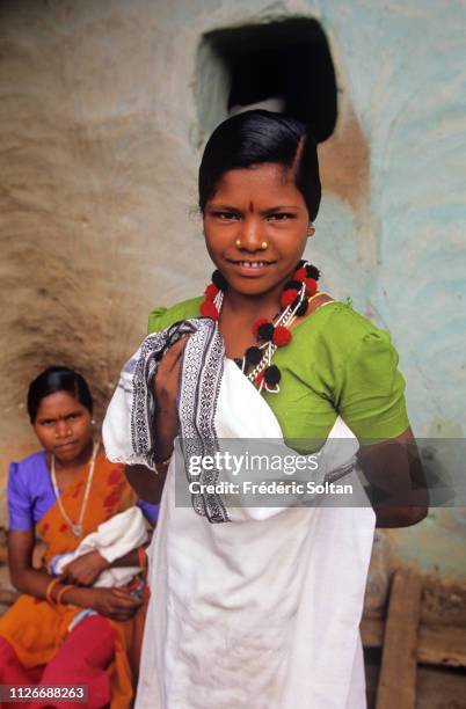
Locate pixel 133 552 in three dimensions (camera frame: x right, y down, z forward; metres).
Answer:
(-0.30, 0.60, 2.40)

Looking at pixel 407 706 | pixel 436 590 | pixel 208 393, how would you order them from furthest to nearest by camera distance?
pixel 436 590, pixel 407 706, pixel 208 393

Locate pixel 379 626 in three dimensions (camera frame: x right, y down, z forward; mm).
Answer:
(506, 938, 2719)

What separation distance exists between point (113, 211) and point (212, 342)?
5.63 ft

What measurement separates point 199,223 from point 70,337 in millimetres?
746

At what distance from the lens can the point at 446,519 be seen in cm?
279

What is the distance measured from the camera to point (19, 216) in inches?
124

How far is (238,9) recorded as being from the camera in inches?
104

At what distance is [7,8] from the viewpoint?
2988 mm

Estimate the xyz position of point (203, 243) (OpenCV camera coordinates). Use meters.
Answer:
(-0.11, -0.41, 2.89)

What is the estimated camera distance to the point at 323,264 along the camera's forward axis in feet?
8.93

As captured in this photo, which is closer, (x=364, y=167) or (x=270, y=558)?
(x=270, y=558)

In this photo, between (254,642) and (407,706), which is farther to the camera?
(407,706)

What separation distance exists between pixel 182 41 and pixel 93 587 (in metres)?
1.84

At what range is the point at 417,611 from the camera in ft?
8.87

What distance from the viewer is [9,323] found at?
3256mm

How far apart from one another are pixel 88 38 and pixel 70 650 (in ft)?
6.88

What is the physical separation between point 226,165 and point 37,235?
6.44 feet

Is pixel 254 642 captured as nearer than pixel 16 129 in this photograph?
Yes

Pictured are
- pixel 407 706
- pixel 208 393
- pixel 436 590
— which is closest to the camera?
pixel 208 393

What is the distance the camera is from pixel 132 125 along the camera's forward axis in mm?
2885

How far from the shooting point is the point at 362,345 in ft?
4.27

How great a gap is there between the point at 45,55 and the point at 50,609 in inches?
78.2
